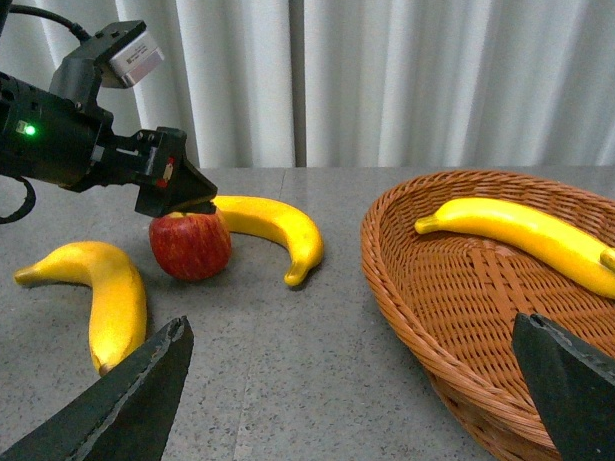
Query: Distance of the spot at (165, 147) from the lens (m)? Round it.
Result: About 0.27 m from the camera.
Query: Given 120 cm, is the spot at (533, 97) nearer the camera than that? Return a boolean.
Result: true
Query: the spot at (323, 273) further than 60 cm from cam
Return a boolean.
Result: false
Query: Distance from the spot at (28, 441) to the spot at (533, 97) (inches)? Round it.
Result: 28 in or so.
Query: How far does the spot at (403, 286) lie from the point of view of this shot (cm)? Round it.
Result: Maybe 35 cm.
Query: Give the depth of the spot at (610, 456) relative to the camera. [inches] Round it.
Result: 3 in, roughly.
